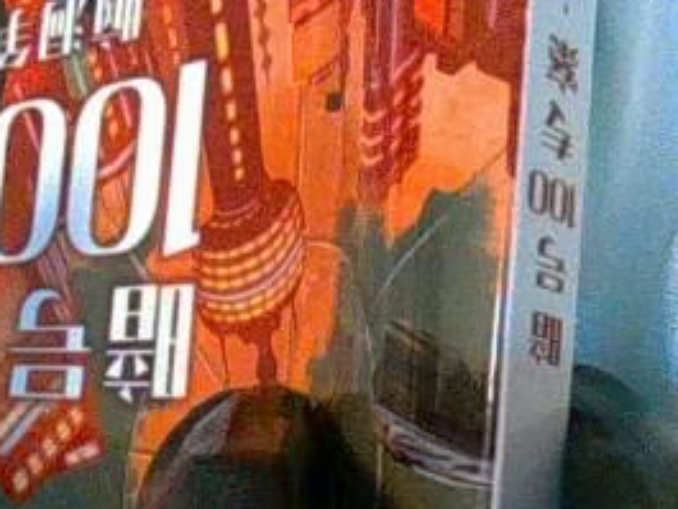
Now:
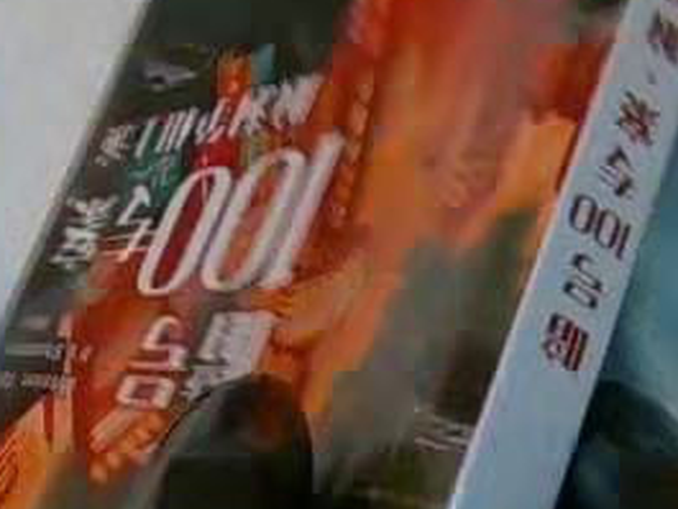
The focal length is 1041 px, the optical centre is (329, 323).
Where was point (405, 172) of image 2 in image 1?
moved
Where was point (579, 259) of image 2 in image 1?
moved
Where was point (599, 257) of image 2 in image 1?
moved
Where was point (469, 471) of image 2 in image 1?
moved
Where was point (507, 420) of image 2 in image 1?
moved
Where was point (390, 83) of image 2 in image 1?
moved
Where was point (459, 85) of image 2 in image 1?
moved
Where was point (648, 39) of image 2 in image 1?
moved
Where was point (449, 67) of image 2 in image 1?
moved
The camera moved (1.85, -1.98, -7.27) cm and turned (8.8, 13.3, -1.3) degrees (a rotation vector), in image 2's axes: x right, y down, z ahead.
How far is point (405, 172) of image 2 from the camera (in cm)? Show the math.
Match in image 1: it moved, so can't triangulate
Depth ~ 12.1 cm
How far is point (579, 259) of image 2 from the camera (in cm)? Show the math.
Match in image 1: it moved, so can't triangulate
Depth ~ 9.2 cm
